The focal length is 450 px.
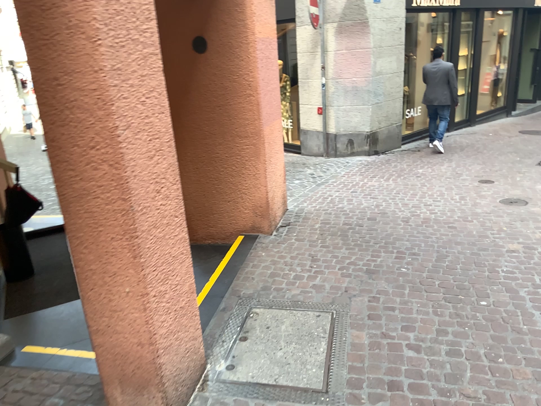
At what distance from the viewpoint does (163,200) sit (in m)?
1.88

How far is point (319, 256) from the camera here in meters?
3.75

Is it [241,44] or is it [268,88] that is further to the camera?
[268,88]

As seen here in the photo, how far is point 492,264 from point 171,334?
2654 millimetres

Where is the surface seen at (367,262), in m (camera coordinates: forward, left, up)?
(3.59, -0.81, -0.47)

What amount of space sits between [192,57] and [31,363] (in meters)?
2.66

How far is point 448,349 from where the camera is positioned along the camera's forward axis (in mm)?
2438

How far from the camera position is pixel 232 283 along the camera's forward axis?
332cm

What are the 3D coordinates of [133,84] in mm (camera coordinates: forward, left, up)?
(1635, 484, 433)

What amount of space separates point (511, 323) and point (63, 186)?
2.54m

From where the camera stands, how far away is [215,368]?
2.37 metres

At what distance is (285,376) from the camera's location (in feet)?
7.48

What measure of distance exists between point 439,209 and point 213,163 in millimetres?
2489

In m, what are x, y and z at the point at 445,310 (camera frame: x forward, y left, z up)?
(2.82, -1.13, -0.68)

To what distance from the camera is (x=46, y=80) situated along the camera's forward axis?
1577mm

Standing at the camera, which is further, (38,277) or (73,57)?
(38,277)

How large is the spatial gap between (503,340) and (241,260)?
1.98 meters

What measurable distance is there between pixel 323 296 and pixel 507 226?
90.9 inches

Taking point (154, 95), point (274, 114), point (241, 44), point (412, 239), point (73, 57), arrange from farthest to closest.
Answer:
point (274, 114), point (412, 239), point (241, 44), point (154, 95), point (73, 57)

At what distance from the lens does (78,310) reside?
3395 mm

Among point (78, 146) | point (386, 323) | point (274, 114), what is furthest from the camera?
point (274, 114)

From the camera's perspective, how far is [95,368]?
2.39m

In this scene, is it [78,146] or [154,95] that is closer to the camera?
[78,146]
